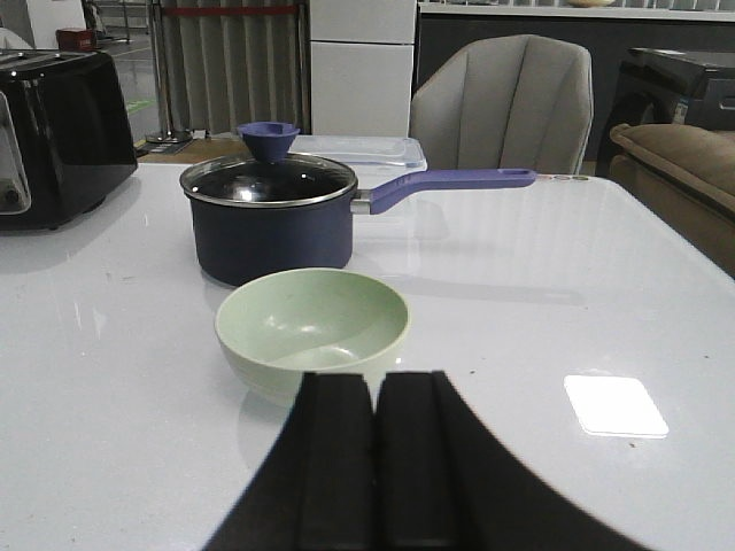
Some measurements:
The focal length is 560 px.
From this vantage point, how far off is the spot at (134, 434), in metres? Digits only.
0.367
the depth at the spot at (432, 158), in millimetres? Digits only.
1623
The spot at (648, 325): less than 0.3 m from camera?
No
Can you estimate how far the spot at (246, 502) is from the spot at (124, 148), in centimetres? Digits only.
81.5
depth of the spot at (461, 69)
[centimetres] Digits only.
159.3
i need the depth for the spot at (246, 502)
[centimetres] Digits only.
7.6
